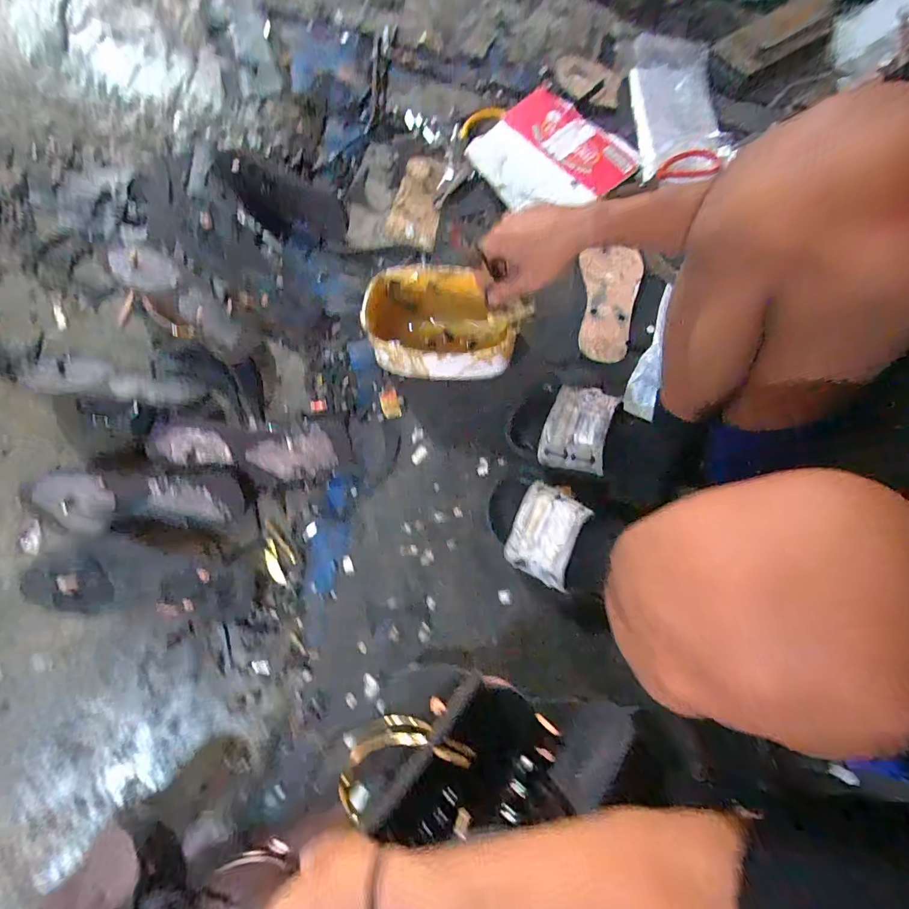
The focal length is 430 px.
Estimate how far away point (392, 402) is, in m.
0.614
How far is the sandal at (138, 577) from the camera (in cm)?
53.2
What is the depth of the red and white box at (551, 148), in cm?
70.5
